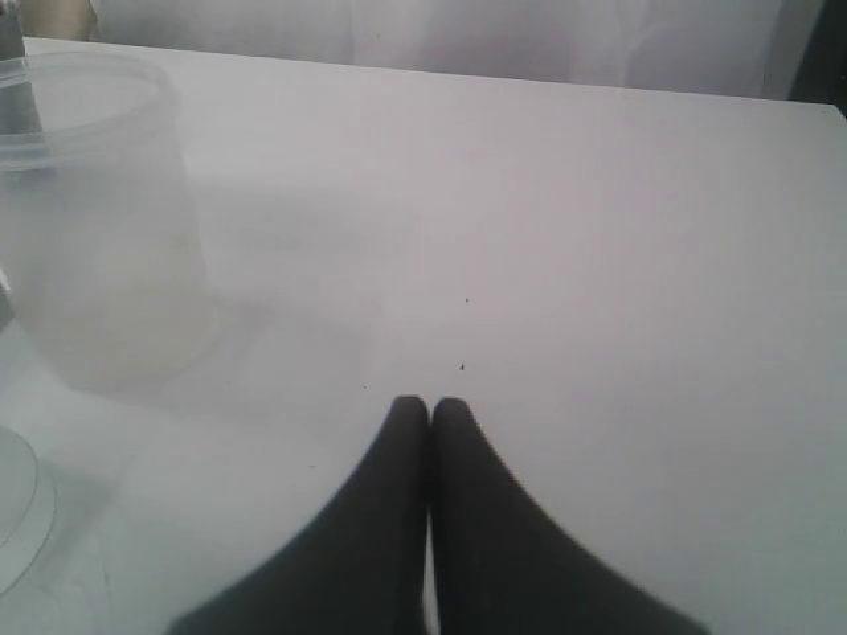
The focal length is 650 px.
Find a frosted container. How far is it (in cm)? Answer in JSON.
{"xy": [98, 225], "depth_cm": 26.2}
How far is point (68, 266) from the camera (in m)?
0.268
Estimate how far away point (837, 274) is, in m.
0.425
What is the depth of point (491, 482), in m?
0.088
